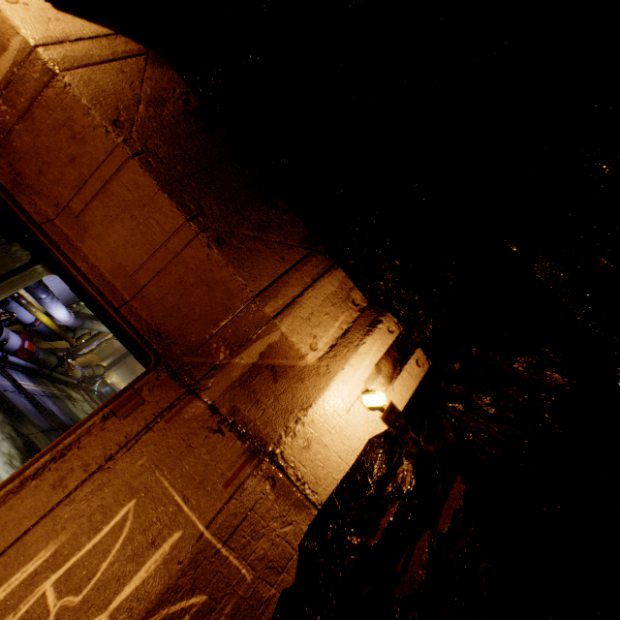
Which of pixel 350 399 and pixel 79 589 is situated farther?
pixel 350 399

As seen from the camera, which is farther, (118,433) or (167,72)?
(167,72)

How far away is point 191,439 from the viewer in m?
2.12

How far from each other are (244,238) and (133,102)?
53.2 inches

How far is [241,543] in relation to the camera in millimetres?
1807

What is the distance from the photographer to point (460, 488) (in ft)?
7.63

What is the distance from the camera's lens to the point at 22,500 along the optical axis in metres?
1.91

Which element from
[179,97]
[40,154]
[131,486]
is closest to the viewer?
[131,486]

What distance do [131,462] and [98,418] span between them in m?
0.45

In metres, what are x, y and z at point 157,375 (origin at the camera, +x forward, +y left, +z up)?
(2.45, 1.21, -0.52)

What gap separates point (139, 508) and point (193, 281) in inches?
60.2

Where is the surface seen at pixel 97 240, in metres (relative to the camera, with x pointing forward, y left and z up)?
(2.45, 1.68, 0.55)

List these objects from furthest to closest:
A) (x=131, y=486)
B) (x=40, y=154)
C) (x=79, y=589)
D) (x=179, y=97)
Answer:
(x=179, y=97), (x=40, y=154), (x=131, y=486), (x=79, y=589)

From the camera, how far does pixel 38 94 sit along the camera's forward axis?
2271 millimetres

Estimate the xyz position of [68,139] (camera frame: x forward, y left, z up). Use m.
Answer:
(2.31, 1.80, 1.28)

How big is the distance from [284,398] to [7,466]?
6.38m

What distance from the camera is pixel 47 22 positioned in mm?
2301

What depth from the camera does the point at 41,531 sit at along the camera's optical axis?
5.90 feet

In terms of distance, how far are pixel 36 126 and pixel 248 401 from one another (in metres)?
2.59

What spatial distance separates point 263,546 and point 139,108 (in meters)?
3.23

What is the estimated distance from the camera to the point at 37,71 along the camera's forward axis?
7.35 ft

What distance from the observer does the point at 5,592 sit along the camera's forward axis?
162 cm

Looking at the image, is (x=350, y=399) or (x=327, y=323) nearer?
(x=350, y=399)
